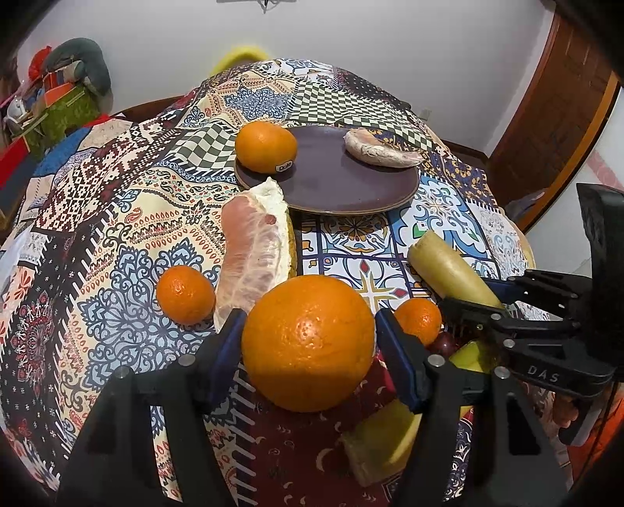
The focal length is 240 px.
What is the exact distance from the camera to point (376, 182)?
239mm

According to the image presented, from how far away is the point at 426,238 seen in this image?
164 millimetres

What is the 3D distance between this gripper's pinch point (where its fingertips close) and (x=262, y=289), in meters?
0.032

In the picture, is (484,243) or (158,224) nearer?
(158,224)

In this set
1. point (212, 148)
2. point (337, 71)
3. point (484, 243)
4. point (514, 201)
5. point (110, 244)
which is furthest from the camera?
point (514, 201)

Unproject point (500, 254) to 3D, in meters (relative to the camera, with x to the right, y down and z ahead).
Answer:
(0.234, 0.003, 0.233)

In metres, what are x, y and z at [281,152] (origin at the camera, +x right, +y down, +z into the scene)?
(-0.029, -0.090, 0.206)

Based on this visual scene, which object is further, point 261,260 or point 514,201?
point 514,201

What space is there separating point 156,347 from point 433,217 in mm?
259

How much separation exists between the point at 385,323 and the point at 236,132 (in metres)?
0.310

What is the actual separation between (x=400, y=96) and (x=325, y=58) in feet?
1.887

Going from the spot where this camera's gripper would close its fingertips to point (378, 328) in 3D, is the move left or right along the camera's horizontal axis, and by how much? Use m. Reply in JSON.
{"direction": "right", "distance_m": 0.031}

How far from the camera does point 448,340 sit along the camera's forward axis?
0.131 m

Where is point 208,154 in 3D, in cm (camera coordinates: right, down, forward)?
(-12.0, -11.1, 24.1)

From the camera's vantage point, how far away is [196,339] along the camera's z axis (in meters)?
0.127

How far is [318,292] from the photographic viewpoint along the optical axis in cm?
9.5

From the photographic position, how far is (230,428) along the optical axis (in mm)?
95

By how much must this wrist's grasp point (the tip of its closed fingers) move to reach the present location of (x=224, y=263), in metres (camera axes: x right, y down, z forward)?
(-0.058, -0.027, 0.021)

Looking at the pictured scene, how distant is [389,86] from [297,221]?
5.055 ft

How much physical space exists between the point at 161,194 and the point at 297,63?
49.7cm

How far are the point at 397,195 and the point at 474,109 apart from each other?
1980mm

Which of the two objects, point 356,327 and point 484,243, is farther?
point 484,243

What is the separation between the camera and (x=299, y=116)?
0.339 metres

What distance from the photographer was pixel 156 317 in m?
0.126

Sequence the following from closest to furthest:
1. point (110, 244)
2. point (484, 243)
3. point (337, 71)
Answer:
point (110, 244) → point (484, 243) → point (337, 71)

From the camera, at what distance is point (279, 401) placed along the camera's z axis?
84mm

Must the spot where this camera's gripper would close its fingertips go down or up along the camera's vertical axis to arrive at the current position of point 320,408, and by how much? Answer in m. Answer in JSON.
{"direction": "down", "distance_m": 0.031}
